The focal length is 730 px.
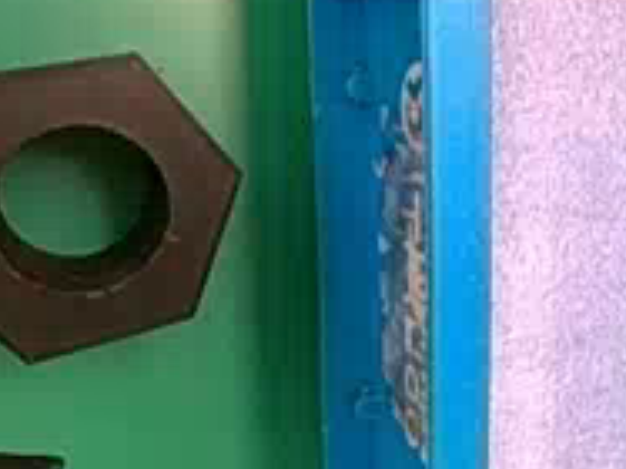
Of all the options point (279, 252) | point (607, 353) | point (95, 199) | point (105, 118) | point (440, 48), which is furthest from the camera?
point (607, 353)

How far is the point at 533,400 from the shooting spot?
34.3cm

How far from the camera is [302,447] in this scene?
0.323 metres

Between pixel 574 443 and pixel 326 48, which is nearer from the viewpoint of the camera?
pixel 326 48

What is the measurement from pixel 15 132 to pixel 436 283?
12.7cm

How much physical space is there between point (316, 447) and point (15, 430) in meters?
0.119

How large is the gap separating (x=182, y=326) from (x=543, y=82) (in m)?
0.183

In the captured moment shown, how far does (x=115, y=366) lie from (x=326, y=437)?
9.0 cm

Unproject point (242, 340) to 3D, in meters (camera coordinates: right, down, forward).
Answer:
(-0.027, 0.043, 0.305)

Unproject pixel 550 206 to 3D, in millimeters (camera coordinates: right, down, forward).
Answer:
(110, -13, 322)

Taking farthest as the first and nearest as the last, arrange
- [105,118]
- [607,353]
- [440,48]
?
[607,353]
[105,118]
[440,48]

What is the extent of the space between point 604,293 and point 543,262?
4.5cm

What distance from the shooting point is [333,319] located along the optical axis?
29.9 centimetres

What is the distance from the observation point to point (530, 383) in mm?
341

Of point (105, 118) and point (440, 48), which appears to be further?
point (105, 118)

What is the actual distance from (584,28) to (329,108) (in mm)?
125

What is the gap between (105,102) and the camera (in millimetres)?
222

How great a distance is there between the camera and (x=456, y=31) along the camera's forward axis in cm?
19.4

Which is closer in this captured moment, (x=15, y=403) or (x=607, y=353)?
(x=15, y=403)

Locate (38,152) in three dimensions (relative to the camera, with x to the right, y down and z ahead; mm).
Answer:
(-95, -29, 266)

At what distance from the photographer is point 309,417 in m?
0.321

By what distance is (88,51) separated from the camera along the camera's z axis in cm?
26.4

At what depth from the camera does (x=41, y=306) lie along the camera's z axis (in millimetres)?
228
